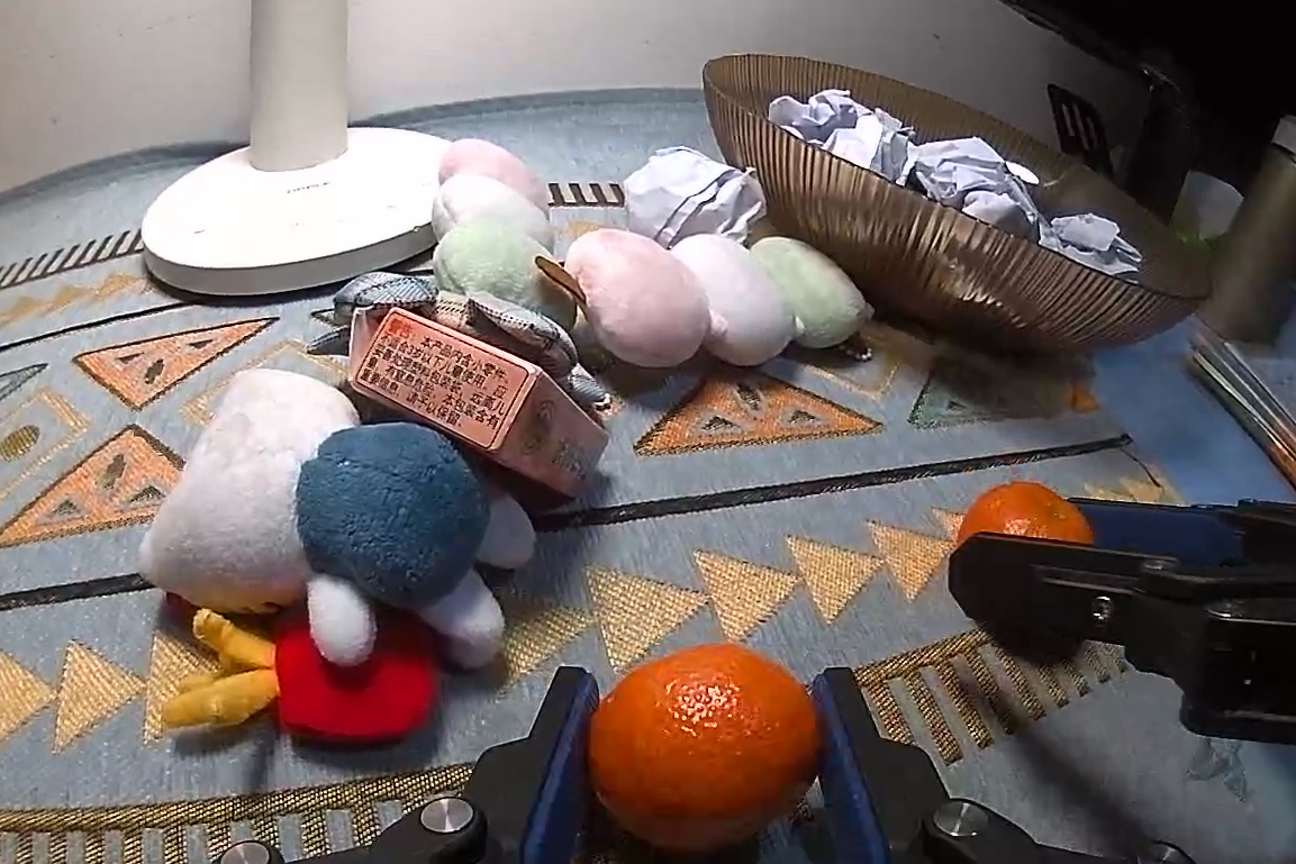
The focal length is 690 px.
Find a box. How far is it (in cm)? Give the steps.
Pixel: (447, 379)
Edge pixels: (453, 435), (498, 348)
Span in pixels = sqrt((498 - 453)^2 + (435 - 348)^2) = 98 px
Physical span ≈ 1.9 cm
Distance from the camera = focal length * physical span / span in pixels = 690 * 1.9 / 98 = 13.4 cm
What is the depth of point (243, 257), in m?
0.197
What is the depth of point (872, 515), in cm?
19.7
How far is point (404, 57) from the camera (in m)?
0.295
